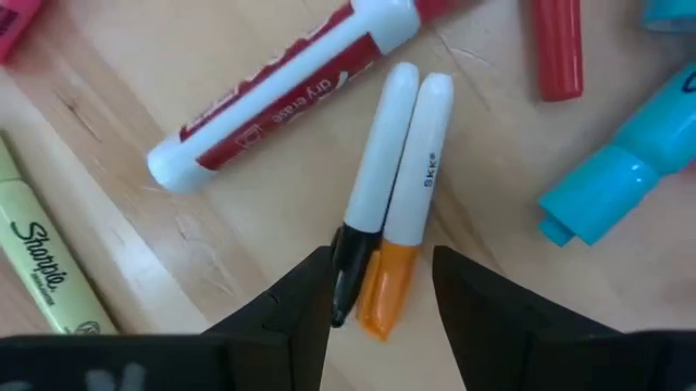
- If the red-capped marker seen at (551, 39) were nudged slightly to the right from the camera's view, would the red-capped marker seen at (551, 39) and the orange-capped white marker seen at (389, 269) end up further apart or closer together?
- further apart
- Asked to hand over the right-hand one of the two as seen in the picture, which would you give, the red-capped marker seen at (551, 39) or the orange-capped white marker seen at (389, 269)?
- the red-capped marker
